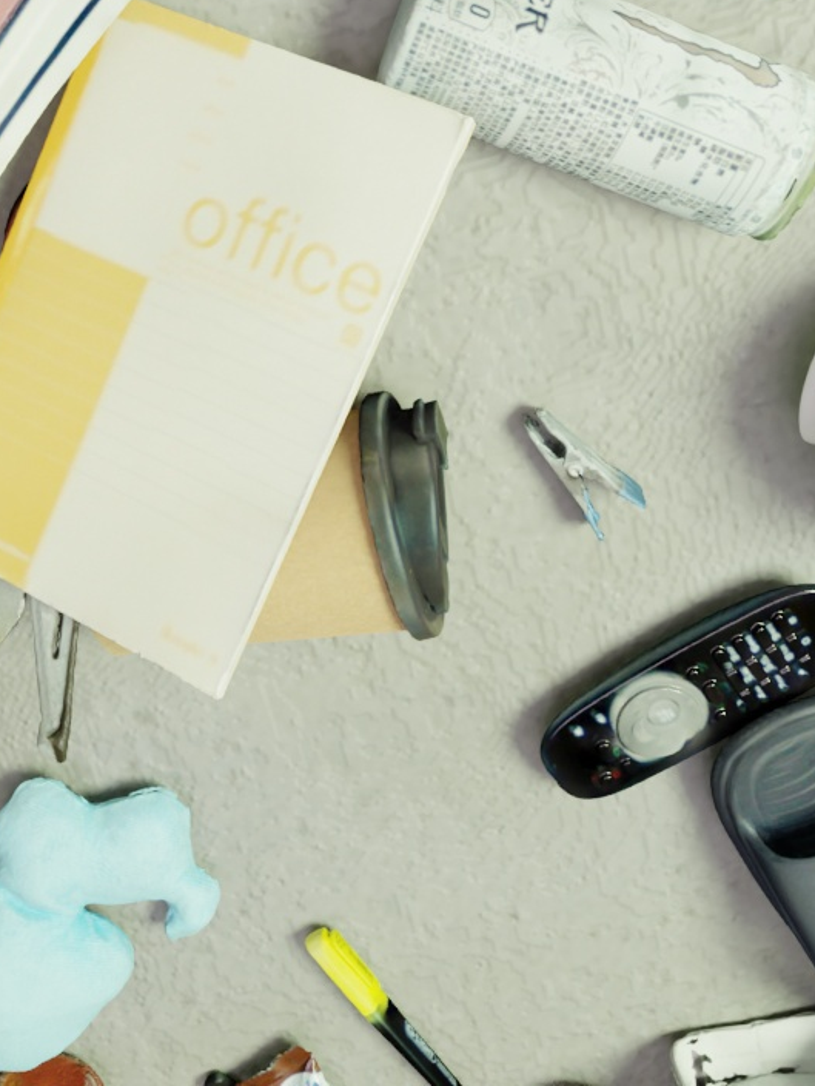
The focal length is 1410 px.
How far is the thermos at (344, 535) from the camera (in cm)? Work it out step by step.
Opposite edges: (372, 391), (370, 634)
Real size parallel to the image plane ≈ 9.1 cm
Apparent size = sqrt((372 - 370)^2 + (634 - 391)^2) = 243 px
Depth = focal length * real size / apparent size = 1410 * 9.1 / 243 = 52.8 cm
